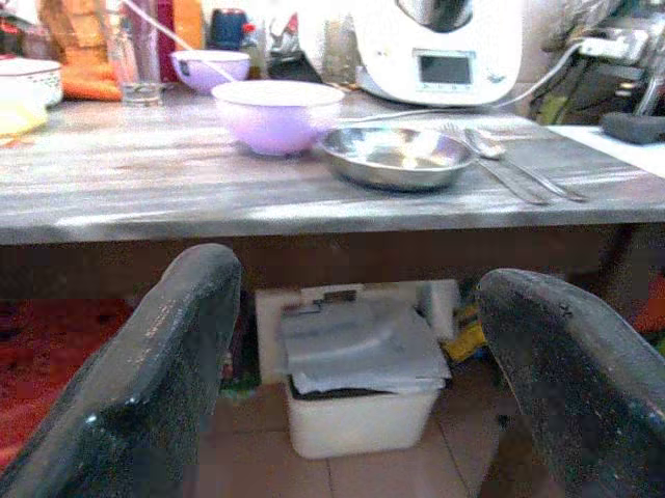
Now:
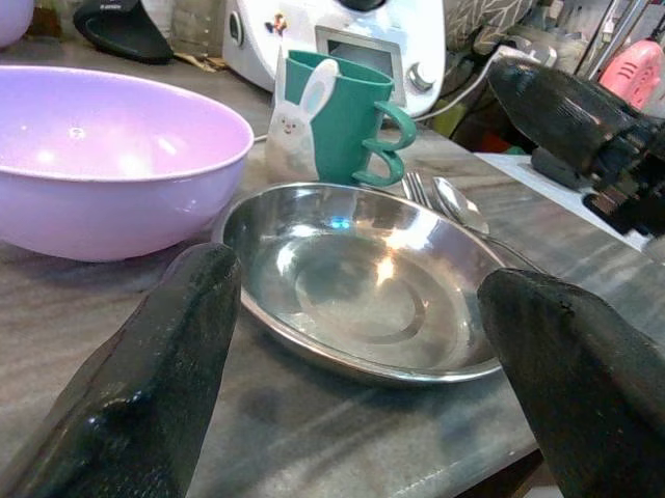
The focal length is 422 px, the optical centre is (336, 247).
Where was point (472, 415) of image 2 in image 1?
[423, 202]
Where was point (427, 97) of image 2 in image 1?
[501, 87]
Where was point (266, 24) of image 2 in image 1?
[378, 52]
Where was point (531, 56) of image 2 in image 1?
[617, 42]
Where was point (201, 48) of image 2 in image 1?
[343, 78]
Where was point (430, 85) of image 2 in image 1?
[503, 78]
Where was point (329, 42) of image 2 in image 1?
[422, 57]
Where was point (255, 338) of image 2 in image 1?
[331, 175]
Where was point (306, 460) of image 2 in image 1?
[339, 200]
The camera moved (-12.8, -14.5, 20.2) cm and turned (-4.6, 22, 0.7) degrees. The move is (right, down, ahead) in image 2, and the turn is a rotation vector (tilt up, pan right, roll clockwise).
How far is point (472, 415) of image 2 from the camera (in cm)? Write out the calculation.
In image 1: (423, 202)
Lens distortion: small
Without the rotation = (423, 202) rotated by (4.6, -22, -0.7) degrees = (258, 167)
Parallax in y = 167 − 415 = -248 px
Pixels from centre = 167 − 247 = -80 px
Depth = (focal length × move down − pixels from centre × move ahead) / parallax = (422 × (-14.5) − (-80) × 20.2) / (-248) = (-6119 − (-1616)) / (-248) = -4503 / (-248) = 18.2 cm
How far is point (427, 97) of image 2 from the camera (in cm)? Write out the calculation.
In image 1: (501, 87)
Lens distortion: small
Without the rotation = (501, 87) rotated by (4.6, -22, -0.7) degrees = (332, 58)
Parallax in x = 332 − 427 = -95 px
Pixels from centre = 332 − 336 = -4 px
Depth = (focal length × move right − pixels from centre × move ahead) / parallax = (422 × (-12.8) − (-4) × 20.2) / (-95) = (-5401.6 − (-80.8)) / (-95) = -5320.8 / (-95) = 56.0 cm
